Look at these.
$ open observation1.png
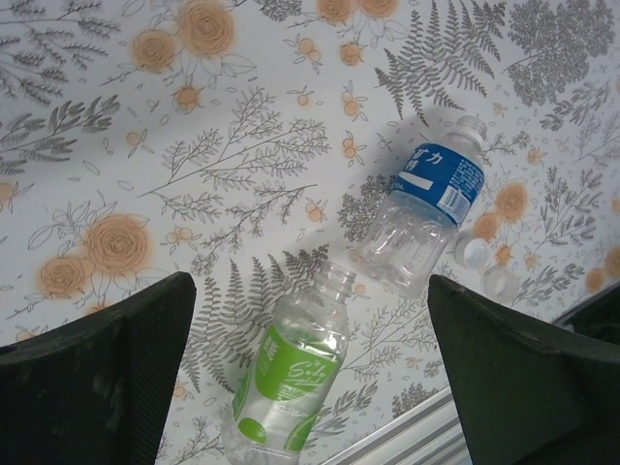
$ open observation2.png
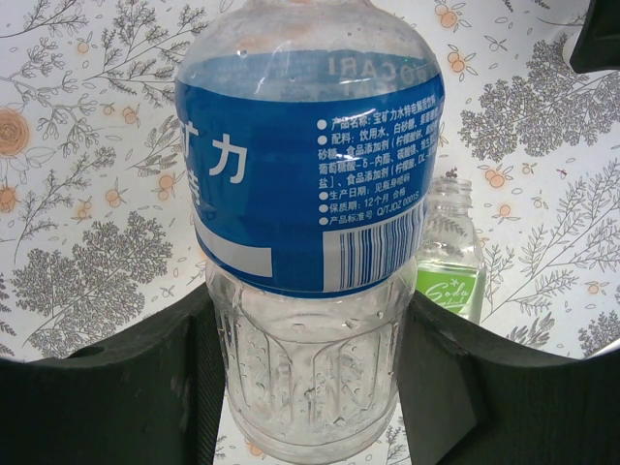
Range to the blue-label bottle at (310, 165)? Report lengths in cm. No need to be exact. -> Depth: 7 cm.
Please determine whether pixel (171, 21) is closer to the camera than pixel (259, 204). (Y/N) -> N
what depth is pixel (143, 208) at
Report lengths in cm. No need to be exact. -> Approximately 32 cm.
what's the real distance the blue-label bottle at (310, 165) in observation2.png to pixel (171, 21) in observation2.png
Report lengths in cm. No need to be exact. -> The distance is about 31 cm.
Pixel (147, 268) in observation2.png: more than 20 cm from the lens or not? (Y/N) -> Y
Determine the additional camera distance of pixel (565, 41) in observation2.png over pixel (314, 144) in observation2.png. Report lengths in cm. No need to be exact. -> That's about 23 cm.
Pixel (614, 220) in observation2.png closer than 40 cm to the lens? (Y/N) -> Y
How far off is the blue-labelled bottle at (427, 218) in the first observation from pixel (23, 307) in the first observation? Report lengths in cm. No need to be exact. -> That's roughly 30 cm.
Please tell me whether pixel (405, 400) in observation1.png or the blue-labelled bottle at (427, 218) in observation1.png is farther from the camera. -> Pixel (405, 400) in observation1.png, I'd say.
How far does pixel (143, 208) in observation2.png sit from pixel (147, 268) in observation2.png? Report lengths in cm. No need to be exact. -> About 5 cm, straight-line.
